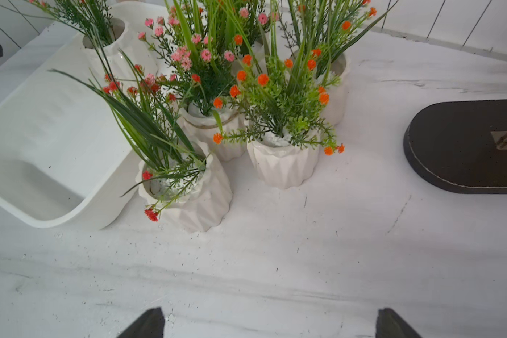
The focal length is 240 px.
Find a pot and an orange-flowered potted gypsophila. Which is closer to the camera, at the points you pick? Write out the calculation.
Pot: at (197, 212), depth ≈ 26.7 cm
Orange-flowered potted gypsophila: at (279, 99), depth ≈ 21.0 cm
Compare the depths: 21.0 < 26.7
Closer to the camera: orange-flowered potted gypsophila
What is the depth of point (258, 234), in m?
0.301
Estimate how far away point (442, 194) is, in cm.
29.3
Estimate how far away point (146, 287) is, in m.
0.290
